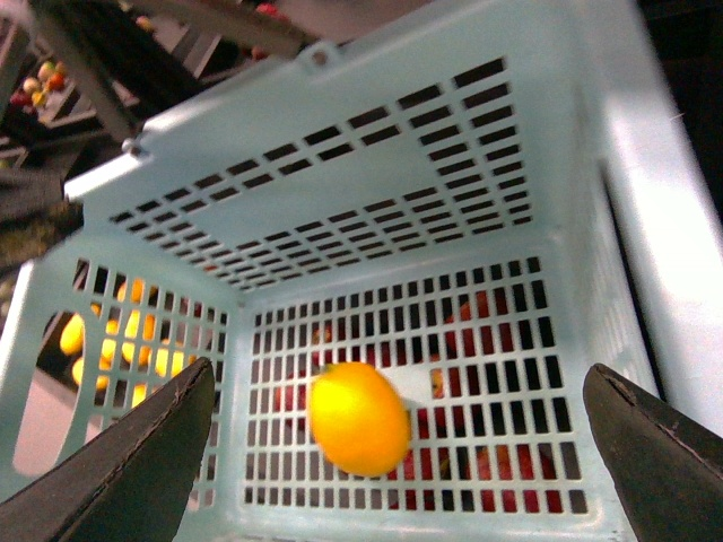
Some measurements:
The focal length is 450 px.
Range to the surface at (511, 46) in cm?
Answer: Around 20.3 centimeters.
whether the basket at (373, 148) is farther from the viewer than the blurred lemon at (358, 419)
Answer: no
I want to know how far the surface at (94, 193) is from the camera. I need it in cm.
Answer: Close to 31.0 centimeters.
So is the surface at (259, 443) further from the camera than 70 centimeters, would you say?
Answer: no
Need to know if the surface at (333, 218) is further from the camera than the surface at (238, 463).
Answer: no
